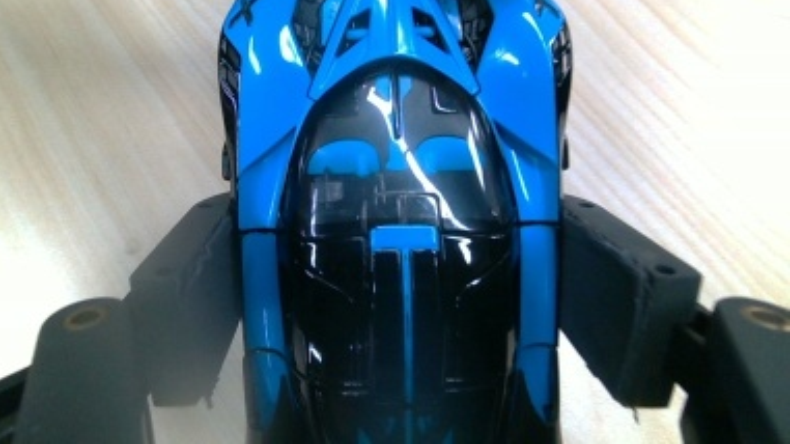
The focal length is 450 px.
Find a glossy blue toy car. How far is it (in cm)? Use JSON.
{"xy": [395, 54], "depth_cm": 7.5}
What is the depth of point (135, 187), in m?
0.17
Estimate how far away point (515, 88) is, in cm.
7.4
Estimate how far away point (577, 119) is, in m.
0.17
